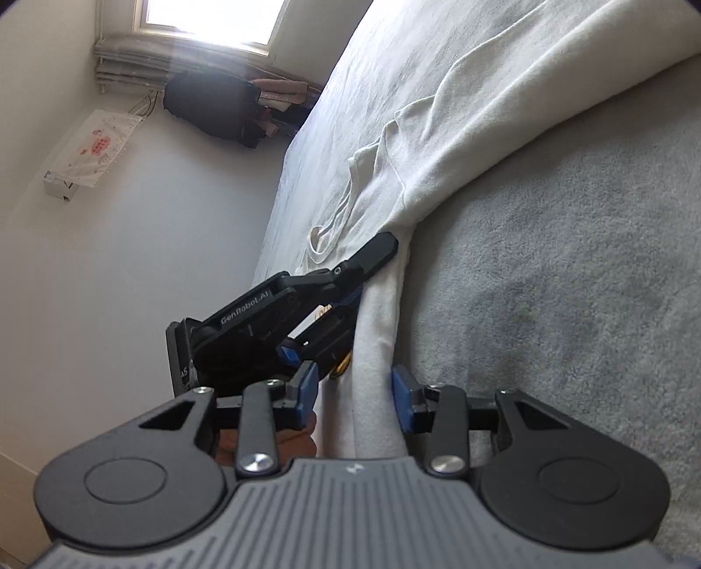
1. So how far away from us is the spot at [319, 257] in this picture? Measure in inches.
Roughly 15.3 in from the viewpoint.
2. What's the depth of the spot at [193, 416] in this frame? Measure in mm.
It's 72 mm away.
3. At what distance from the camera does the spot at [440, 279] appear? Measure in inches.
Its depth is about 6.3 in.
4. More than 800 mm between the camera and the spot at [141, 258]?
yes
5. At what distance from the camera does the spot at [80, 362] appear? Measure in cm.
Roughly 143.3 cm from the viewpoint.
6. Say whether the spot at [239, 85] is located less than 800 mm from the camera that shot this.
no
